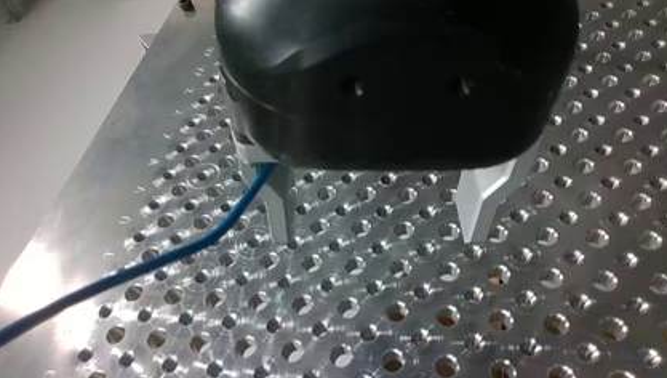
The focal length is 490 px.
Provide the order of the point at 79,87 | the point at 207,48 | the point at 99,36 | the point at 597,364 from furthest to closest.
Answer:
the point at 99,36
the point at 79,87
the point at 207,48
the point at 597,364

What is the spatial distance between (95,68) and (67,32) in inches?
11.63

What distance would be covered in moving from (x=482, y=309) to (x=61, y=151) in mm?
1465

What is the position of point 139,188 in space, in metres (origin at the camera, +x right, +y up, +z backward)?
(-0.105, 0.000, -0.267)

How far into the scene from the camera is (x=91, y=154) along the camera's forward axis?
29.0 cm

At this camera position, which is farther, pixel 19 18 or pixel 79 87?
pixel 19 18

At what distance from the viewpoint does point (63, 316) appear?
22.3cm

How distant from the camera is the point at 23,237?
3.981 ft

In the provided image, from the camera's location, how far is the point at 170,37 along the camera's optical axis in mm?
358

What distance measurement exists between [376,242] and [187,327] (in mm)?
90

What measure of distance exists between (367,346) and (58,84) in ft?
5.614

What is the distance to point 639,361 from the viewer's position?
171mm

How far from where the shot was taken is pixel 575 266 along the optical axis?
0.197m

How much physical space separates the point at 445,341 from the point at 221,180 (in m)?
0.142

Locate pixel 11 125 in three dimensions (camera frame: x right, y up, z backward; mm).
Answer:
(-974, 191, -1495)

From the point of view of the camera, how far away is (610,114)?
244 mm

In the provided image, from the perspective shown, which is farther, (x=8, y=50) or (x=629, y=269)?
(x=8, y=50)

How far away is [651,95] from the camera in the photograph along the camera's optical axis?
24.8 centimetres

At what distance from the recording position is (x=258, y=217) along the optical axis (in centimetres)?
24.0

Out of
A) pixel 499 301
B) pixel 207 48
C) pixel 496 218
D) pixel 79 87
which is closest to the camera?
pixel 499 301

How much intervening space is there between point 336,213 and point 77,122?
1453mm

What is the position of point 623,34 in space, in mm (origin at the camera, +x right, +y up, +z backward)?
(166, 89, -280)

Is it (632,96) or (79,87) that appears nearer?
(632,96)
